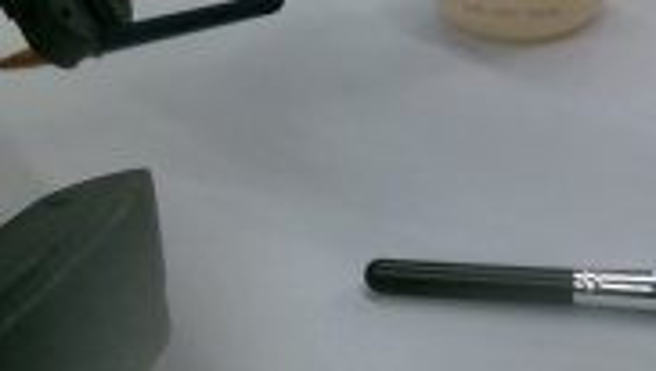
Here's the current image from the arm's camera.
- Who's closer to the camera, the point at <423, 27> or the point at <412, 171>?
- the point at <412, 171>
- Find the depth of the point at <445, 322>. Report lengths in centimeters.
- 26.7 cm
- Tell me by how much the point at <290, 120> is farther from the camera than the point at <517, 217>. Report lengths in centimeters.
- 8.9 cm
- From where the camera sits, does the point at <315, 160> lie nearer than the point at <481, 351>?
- no
